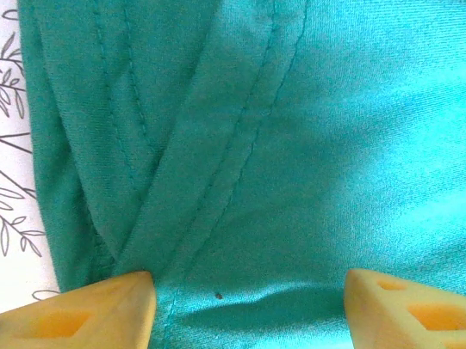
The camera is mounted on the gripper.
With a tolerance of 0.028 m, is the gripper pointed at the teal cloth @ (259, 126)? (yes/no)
no
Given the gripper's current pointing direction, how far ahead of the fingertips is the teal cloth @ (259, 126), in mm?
11 mm
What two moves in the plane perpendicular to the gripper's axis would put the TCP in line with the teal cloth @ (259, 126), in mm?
right: 3 mm; up: 43 mm
